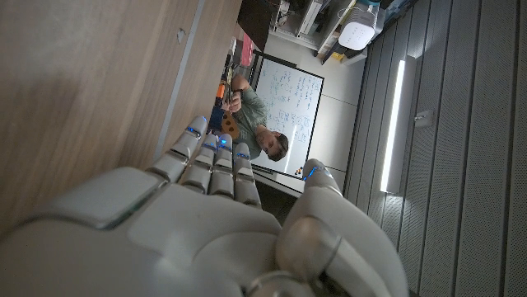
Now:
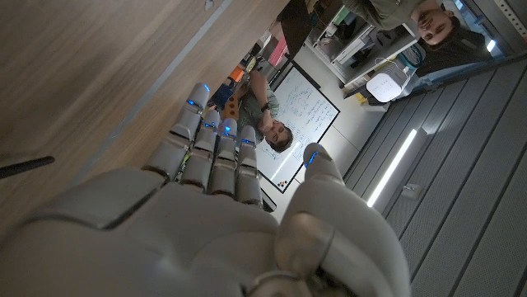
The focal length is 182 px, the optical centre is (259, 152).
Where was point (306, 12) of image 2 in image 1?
[258, 2]
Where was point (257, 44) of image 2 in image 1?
[228, 55]
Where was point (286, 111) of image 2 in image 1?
[274, 103]
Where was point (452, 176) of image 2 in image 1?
[458, 85]
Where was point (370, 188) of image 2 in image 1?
[382, 135]
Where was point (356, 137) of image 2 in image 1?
[349, 94]
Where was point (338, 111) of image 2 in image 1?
[322, 79]
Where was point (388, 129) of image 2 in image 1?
[375, 72]
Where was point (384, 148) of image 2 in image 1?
[380, 91]
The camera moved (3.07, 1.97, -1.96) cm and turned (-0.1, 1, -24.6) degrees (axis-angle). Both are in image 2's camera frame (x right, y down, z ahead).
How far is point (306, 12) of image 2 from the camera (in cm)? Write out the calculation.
In image 1: (258, 2)
Lens distortion: small, but non-square pixels can throw off triangulation
Depth by eye ≈ 68.9 cm
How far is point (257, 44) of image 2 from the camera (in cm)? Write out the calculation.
In image 1: (228, 55)
Lens distortion: small, but non-square pixels can throw off triangulation
Depth by eye ≈ 84.9 cm
